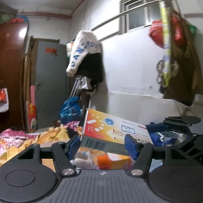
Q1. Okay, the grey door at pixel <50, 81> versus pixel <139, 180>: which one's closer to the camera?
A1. pixel <139, 180>

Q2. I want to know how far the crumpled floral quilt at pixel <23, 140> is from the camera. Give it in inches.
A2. 35.9 inches

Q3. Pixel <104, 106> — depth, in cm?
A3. 146.8 centimetres

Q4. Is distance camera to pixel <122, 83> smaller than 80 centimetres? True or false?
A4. false

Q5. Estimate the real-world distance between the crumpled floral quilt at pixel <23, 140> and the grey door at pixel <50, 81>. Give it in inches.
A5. 71.0 inches

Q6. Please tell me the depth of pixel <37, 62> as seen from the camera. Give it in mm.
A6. 2196 millimetres

